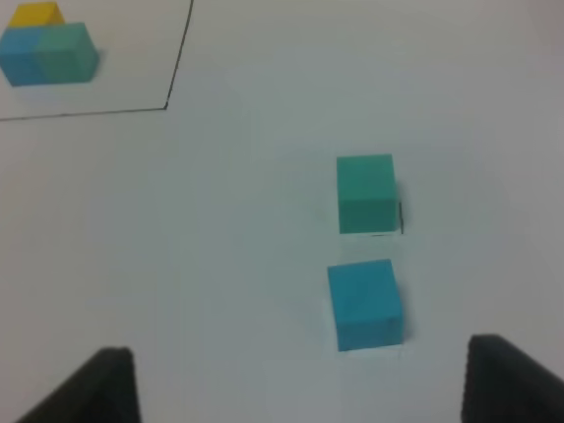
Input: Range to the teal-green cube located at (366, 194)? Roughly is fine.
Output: around 0.41 m
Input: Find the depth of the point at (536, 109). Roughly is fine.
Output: around 0.50 m
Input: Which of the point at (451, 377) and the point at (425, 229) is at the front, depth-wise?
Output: the point at (451, 377)
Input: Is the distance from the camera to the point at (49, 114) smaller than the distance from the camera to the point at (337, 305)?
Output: no
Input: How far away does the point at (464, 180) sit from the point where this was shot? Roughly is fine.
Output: around 0.46 m
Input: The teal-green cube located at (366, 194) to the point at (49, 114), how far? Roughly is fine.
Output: around 0.32 m
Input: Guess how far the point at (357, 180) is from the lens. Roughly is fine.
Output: around 0.42 m
